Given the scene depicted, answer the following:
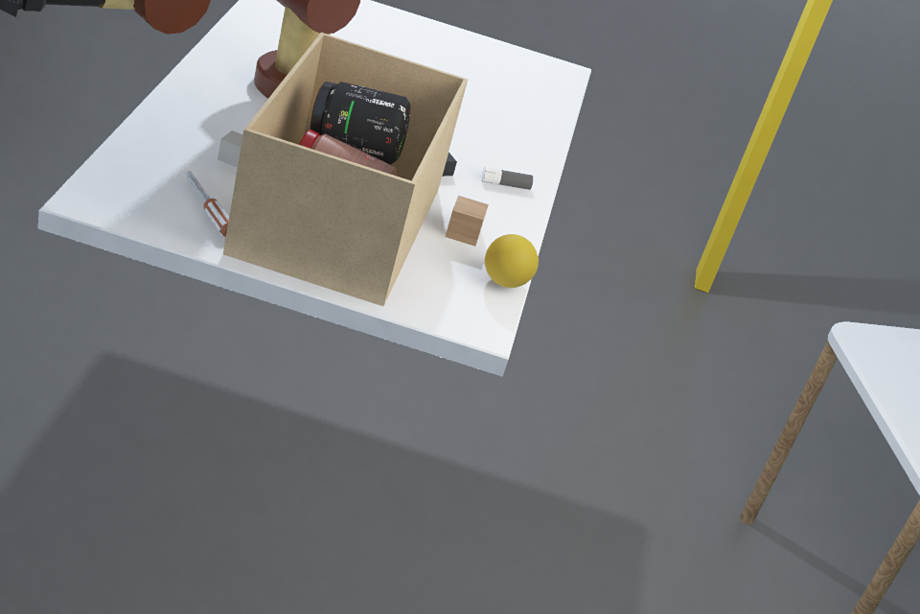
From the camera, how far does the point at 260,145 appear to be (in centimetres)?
150.2

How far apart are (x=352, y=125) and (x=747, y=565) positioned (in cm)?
126.2

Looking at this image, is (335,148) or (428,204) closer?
(335,148)

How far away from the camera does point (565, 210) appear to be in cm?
334.7

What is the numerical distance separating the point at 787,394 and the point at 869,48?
7.557ft

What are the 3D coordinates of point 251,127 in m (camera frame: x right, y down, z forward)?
(-0.233, -0.201, 1.505)

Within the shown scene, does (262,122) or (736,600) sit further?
(736,600)

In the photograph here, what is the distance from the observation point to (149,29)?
141.54 inches

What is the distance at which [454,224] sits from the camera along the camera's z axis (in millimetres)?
1727

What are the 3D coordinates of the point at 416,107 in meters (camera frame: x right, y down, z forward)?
(-0.057, -0.261, 1.767)

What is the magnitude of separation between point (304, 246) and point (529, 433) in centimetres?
114.3

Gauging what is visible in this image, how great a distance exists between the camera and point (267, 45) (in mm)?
2059

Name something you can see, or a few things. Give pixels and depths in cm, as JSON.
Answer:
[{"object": "ball", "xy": [511, 261], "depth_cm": 163.5}]

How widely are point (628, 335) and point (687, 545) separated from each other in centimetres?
62.9

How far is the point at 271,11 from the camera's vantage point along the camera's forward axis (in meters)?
2.16

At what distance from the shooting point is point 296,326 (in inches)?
106.64

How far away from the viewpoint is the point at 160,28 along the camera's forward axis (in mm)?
1616

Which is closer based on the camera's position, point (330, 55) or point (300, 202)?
point (300, 202)
